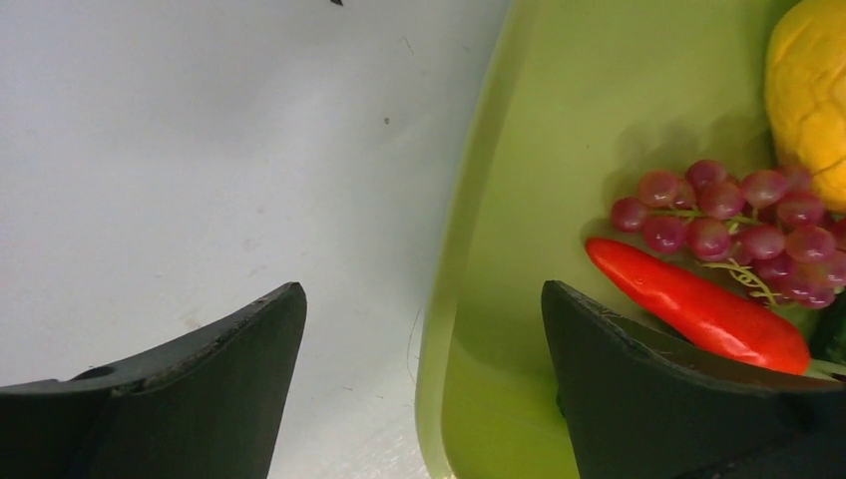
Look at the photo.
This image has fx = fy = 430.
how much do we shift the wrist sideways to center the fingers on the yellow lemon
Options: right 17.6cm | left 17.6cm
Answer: right 17.6cm
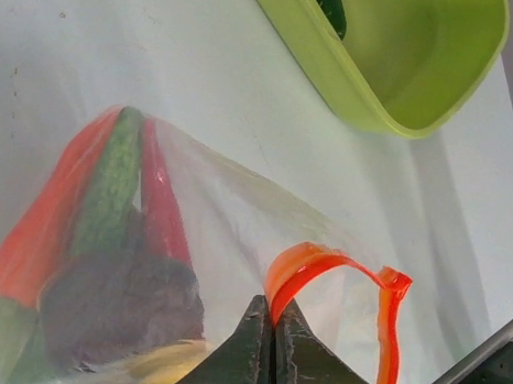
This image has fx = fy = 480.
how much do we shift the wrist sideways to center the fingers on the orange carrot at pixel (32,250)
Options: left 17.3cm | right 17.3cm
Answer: left 17.3cm
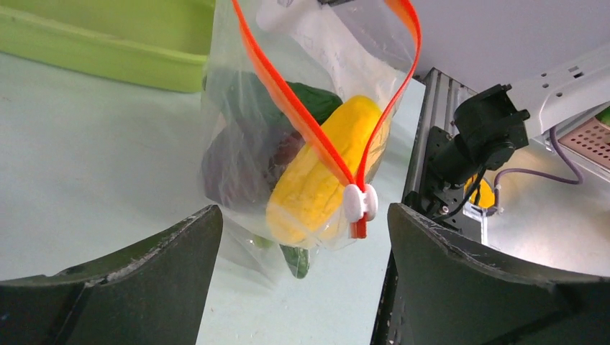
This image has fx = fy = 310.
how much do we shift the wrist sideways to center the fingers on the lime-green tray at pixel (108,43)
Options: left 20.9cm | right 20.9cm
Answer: left 20.9cm
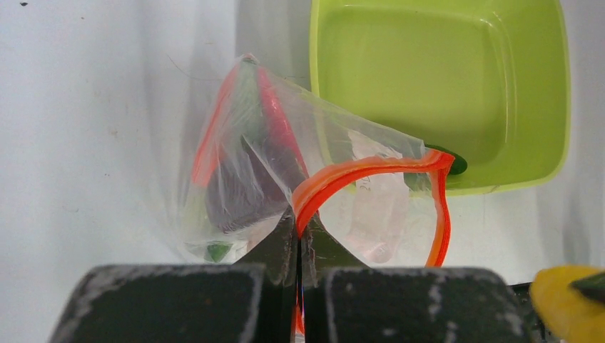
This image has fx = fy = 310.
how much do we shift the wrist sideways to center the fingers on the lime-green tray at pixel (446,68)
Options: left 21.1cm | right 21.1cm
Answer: right 21.1cm
